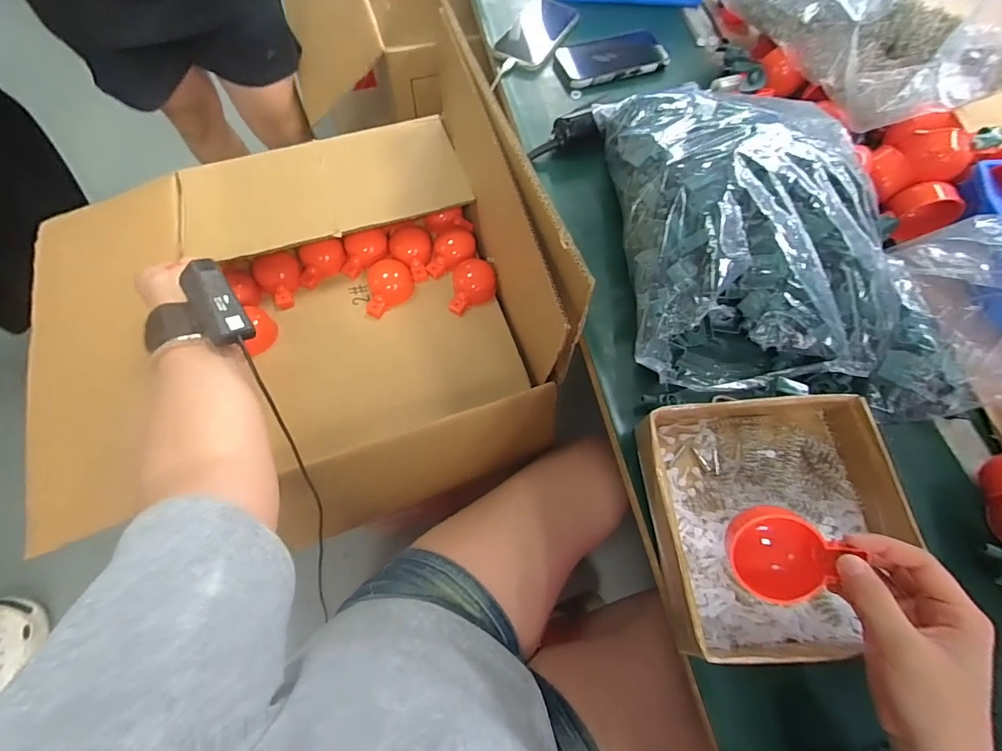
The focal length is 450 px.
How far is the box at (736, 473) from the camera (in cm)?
37.0
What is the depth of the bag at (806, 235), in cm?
44.6
